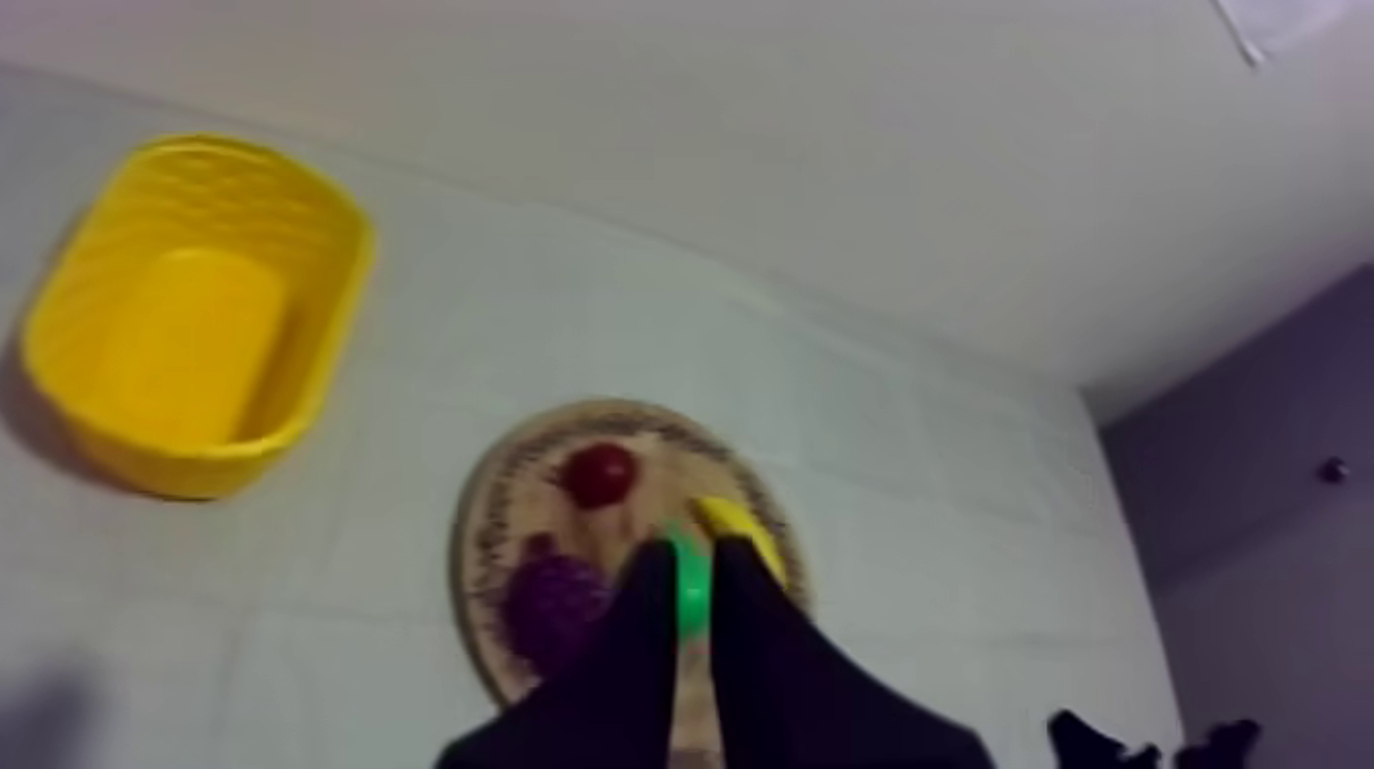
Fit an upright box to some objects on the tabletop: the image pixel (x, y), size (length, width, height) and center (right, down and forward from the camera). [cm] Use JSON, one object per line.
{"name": "yellow plastic basket", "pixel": [197, 318], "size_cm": [23.8, 19.4, 11.7], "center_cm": [-32.2, -4.0, 45.0]}

